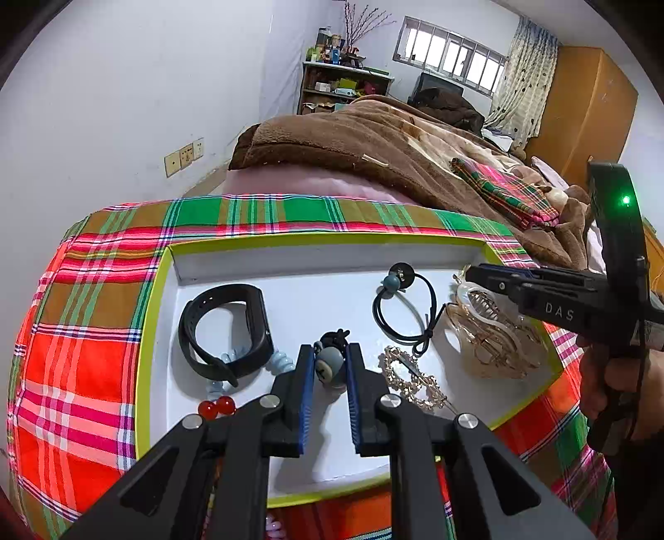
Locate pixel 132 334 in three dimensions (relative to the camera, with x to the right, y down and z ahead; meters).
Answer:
(-0.130, 0.032, 0.131)

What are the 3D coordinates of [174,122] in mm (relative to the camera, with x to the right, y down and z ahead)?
(-587, -626, 697)

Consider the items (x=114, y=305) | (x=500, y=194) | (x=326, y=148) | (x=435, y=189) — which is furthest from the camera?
(x=500, y=194)

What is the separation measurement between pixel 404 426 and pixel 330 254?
5.56 inches

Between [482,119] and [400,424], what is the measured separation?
2.60 metres

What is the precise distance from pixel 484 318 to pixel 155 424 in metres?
0.20

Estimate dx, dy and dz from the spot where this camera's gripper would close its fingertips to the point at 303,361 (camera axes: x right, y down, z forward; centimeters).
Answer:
(-1.0, -0.4, -3.1)

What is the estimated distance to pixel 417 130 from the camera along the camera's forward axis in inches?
24.84

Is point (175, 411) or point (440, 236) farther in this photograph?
point (440, 236)

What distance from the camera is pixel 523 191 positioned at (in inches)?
25.12

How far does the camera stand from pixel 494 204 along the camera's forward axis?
0.51 m

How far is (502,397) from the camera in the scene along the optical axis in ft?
0.47

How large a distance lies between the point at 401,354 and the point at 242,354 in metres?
0.10

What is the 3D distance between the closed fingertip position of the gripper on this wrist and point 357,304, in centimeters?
5.8

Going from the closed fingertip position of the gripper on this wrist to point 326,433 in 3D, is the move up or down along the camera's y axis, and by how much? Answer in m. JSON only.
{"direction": "down", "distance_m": 0.043}

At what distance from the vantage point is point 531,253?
1.267 feet

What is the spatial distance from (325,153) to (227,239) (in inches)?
9.39

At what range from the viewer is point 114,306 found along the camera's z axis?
13.9 centimetres

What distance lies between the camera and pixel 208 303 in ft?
0.48

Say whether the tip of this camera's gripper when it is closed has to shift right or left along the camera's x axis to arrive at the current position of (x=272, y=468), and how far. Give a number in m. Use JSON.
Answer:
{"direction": "left", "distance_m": 0.027}

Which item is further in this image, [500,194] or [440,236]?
[500,194]

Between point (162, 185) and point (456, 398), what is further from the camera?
point (162, 185)

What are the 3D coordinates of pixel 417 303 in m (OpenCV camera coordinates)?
(0.070, 0.014, 0.190)

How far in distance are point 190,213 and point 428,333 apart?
0.767 feet

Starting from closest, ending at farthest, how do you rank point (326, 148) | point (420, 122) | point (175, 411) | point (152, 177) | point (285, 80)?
1. point (175, 411)
2. point (326, 148)
3. point (152, 177)
4. point (420, 122)
5. point (285, 80)

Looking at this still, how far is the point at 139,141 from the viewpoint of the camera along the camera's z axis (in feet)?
1.90

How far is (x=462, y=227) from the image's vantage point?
0.941 ft
